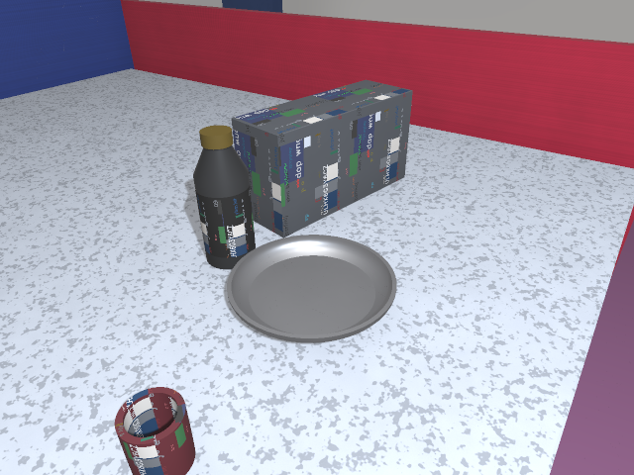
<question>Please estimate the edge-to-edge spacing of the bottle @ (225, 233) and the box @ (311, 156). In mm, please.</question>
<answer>35 millimetres</answer>
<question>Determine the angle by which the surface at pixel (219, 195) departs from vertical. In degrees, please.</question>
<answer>0 deg</answer>
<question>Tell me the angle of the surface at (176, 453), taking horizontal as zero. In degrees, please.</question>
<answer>89 deg</answer>
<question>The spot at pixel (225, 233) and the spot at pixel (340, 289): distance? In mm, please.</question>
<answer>126 millimetres</answer>
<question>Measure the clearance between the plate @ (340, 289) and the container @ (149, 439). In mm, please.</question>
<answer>97 millimetres</answer>
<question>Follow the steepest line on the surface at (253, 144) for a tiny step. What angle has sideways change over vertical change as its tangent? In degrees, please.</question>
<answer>0 deg</answer>
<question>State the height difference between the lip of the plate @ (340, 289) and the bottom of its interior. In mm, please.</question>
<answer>14 millimetres</answer>
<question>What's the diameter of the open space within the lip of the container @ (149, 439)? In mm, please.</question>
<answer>33 millimetres</answer>
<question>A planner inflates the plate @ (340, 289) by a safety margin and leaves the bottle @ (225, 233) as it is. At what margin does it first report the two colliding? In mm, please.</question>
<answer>5 millimetres</answer>
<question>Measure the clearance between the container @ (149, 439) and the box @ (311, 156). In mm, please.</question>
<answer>260 millimetres</answer>
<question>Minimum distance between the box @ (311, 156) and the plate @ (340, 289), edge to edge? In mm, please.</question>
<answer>27 millimetres</answer>
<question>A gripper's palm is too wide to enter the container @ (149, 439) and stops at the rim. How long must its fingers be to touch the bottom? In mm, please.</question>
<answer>42 millimetres</answer>
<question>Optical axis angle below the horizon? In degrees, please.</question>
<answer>32 deg</answer>
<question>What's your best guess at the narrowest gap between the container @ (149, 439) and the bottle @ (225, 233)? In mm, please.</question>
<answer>193 millimetres</answer>
